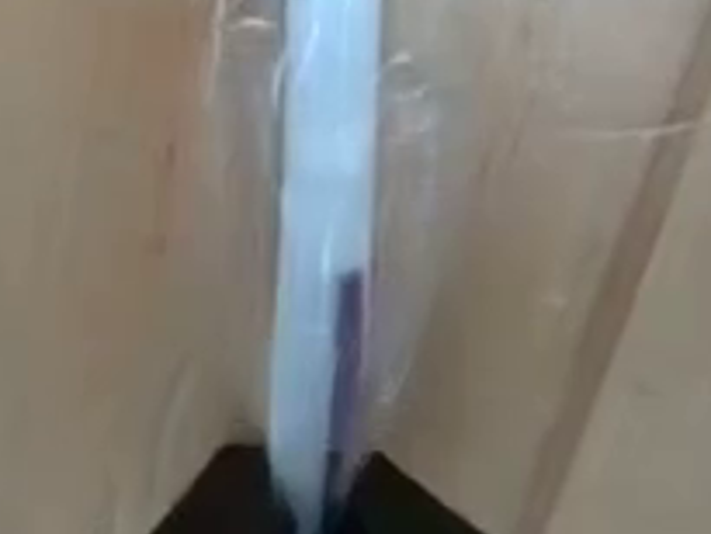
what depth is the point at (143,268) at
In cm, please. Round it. 8 centimeters.
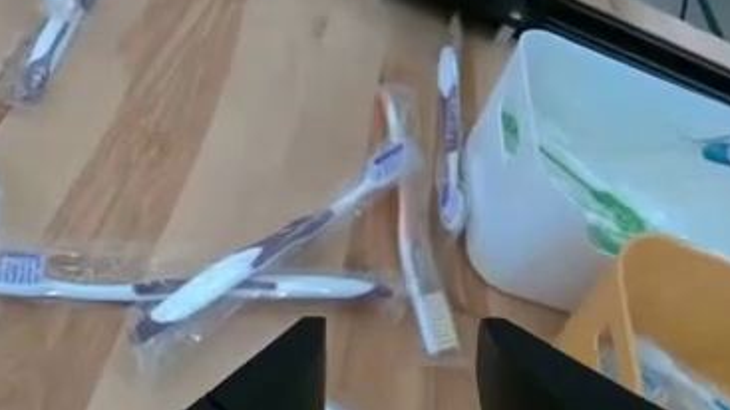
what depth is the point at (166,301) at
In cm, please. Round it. 26 centimeters.
